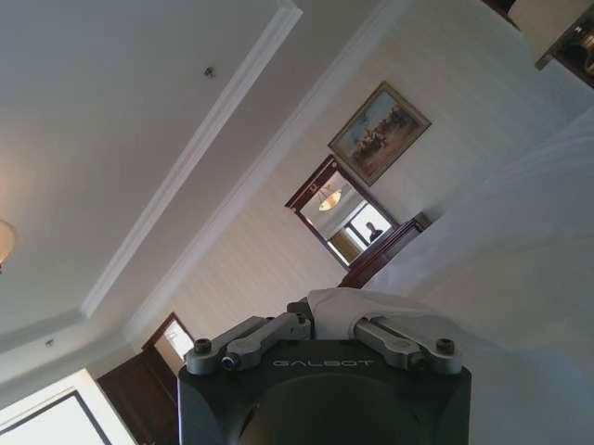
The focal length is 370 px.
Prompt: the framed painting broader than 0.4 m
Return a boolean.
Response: True

